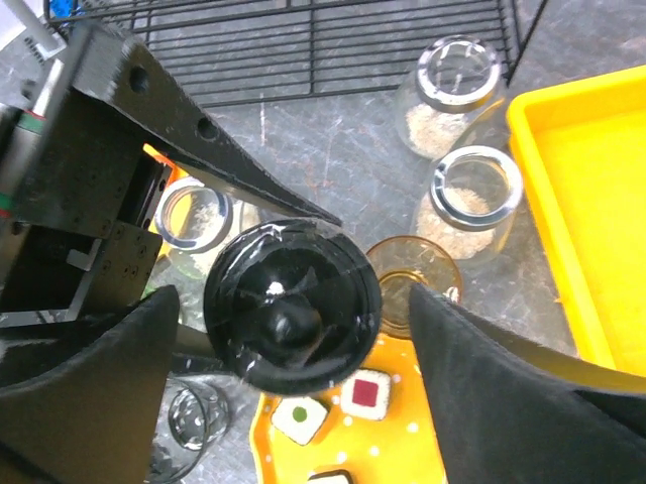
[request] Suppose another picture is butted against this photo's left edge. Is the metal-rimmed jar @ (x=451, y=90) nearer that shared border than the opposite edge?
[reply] no
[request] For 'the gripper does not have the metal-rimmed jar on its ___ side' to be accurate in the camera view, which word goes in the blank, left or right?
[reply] left
